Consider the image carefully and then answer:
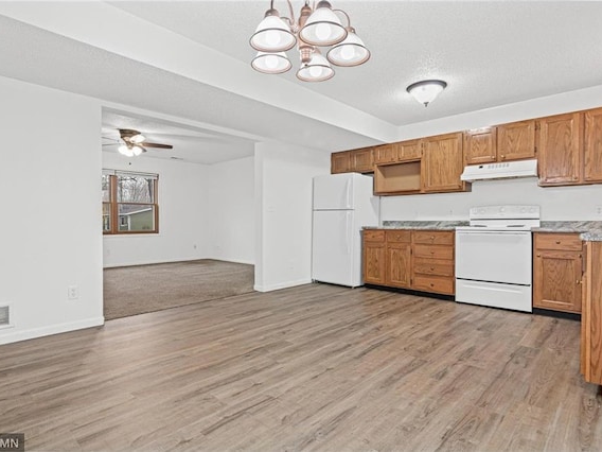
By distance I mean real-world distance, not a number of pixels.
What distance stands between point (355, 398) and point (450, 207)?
387cm

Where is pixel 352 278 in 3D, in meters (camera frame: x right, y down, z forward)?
(0.79, 0.81, 5.45)

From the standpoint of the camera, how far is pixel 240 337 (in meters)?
3.11

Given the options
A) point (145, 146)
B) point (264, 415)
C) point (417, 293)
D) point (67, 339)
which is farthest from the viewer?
point (145, 146)

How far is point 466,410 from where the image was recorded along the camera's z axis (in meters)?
1.97

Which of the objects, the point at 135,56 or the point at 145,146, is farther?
the point at 145,146

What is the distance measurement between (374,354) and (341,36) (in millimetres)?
2240

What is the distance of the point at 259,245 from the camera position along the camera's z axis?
17.2 ft

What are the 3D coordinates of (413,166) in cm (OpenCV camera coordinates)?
(176, -93, 553)

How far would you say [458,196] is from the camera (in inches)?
202

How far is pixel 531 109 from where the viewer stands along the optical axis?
172 inches

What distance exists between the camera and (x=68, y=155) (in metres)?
3.25

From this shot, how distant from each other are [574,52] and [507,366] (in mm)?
2774

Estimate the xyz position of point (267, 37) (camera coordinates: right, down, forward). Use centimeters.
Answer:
(-20, -112, 208)

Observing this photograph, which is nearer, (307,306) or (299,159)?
(307,306)

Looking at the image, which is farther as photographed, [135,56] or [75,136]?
[75,136]

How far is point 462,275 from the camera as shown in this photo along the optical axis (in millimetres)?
4491

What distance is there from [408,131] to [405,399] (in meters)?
4.35

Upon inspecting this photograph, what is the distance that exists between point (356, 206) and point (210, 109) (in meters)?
2.71

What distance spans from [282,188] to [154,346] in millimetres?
3159

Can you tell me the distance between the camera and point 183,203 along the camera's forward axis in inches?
347

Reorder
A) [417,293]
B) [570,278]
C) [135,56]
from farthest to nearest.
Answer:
[417,293], [570,278], [135,56]

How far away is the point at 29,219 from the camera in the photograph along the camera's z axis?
3.03m
